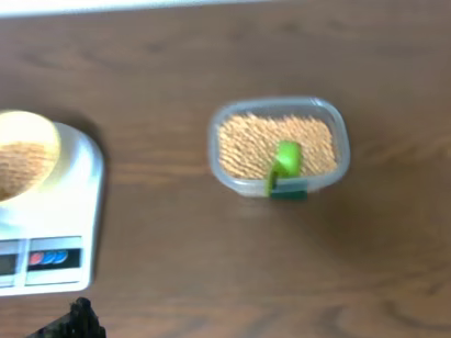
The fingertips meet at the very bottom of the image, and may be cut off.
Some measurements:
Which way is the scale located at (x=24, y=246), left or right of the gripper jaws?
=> I'm going with left.
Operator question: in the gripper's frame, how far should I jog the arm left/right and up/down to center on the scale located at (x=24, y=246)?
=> Go 29.0 cm left and 15.6 cm down.
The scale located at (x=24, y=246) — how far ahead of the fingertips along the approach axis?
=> Looks like 28.0 cm.
